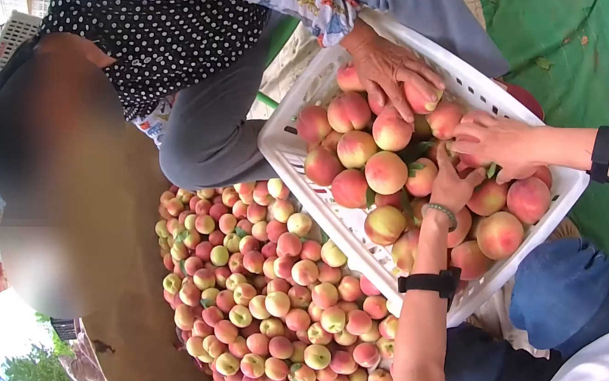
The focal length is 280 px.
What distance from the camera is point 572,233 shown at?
0.422 meters

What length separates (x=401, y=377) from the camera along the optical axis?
0.247 m

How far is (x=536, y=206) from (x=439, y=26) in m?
0.322

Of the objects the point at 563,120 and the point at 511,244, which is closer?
the point at 511,244

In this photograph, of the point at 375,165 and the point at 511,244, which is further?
the point at 375,165

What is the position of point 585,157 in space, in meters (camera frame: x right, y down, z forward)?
(0.279, -0.027, 0.177)

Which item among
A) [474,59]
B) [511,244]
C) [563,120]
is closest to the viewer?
[511,244]

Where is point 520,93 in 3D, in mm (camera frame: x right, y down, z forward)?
(507, -229, 499)

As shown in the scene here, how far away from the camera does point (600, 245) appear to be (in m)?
0.394

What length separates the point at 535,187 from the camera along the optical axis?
314 millimetres

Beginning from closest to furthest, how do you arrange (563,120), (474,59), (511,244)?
(511,244)
(474,59)
(563,120)

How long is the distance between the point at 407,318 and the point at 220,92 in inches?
19.31

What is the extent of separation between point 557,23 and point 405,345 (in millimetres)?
857

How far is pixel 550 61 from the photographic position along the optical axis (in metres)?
0.458

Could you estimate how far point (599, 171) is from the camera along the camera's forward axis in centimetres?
17.0

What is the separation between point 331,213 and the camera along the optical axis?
489mm

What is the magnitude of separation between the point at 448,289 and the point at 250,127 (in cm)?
46.9

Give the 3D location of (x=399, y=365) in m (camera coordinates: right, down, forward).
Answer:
(0.092, 0.200, 0.261)

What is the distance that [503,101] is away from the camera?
32.4 cm

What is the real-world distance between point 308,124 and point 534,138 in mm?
410

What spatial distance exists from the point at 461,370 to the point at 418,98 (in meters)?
0.420

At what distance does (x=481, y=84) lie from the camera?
340mm
